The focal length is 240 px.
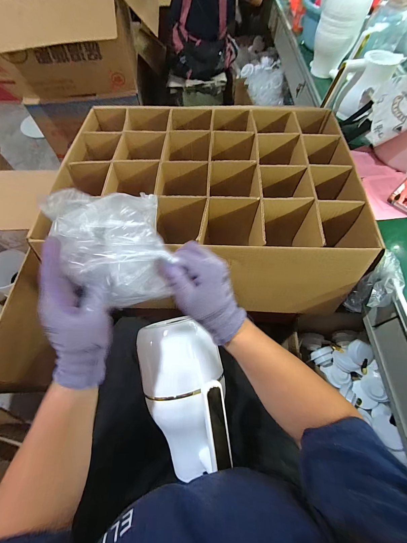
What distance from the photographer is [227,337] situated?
0.291 metres

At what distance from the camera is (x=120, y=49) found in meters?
1.135

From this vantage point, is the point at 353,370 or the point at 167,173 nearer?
the point at 167,173

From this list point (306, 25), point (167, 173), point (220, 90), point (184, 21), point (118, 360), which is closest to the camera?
point (118, 360)

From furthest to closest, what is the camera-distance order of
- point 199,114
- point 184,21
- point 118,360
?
point 184,21 → point 199,114 → point 118,360

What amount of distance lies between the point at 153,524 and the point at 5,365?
0.464 meters

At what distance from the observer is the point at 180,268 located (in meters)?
0.275

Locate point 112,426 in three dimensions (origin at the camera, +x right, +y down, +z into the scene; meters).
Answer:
(-0.156, 0.265, 0.407)

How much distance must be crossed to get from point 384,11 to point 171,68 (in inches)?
44.31

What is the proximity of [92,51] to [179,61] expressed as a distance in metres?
0.491

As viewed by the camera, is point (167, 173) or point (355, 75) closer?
point (167, 173)

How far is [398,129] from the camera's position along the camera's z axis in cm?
56.1

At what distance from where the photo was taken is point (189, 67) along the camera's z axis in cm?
137.9

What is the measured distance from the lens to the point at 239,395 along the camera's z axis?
0.438m

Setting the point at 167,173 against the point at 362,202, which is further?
the point at 167,173

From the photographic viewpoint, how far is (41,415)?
28.0 cm

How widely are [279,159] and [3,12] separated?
1.275 metres

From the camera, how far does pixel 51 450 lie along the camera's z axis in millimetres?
274

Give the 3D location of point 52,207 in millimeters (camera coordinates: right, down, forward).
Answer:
(-217, -92, 340)

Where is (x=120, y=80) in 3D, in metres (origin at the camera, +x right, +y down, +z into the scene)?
(-0.436, -1.001, 1.243)

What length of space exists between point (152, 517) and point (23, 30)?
1.631 metres

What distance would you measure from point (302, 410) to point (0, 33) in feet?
5.403

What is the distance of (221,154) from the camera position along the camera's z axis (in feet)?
2.134
